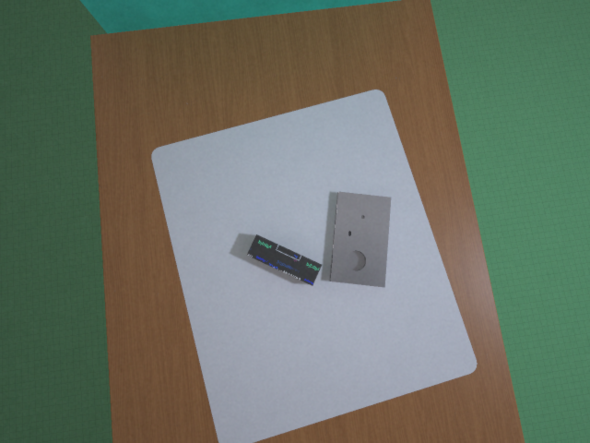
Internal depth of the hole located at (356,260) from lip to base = 0.9 cm
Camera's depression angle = 83 deg
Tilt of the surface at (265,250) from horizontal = 0 deg
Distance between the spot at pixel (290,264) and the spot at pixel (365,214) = 15.2 cm
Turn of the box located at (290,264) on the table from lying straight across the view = 25 deg
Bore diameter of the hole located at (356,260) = 3.3 cm
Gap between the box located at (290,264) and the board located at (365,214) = 1.7 cm
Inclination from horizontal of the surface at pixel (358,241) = 0 deg
